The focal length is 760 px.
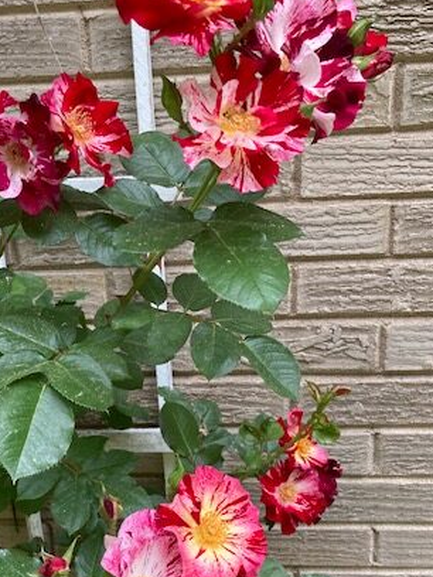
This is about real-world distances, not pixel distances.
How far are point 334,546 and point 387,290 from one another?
43cm

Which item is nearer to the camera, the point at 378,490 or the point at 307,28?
the point at 307,28

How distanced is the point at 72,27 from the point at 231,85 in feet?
1.72

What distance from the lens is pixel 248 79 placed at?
584 millimetres

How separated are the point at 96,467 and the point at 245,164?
47cm

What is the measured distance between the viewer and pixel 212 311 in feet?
2.55

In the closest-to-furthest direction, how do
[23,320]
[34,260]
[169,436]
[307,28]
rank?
[307,28]
[23,320]
[169,436]
[34,260]

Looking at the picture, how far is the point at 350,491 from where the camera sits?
1.18 meters

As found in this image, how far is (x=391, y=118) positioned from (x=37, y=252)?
0.52 meters

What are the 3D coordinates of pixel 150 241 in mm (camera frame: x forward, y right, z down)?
(640, -55, -39)

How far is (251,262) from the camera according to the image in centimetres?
60

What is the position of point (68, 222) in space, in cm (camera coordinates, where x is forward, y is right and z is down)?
(76, -15, -7)

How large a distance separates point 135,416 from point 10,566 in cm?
34

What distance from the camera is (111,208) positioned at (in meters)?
0.77

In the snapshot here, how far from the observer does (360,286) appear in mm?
1103

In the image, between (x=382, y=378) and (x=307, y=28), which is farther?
(x=382, y=378)

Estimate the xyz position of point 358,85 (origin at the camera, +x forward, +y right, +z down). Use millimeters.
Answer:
(633, 113, -162)

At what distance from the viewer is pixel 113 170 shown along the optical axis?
3.48ft

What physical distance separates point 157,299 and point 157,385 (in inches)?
11.4

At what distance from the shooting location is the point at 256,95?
0.58 m

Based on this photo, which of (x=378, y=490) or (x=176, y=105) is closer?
(x=176, y=105)

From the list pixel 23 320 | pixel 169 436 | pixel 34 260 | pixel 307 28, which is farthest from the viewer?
pixel 34 260

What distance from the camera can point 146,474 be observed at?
3.83ft
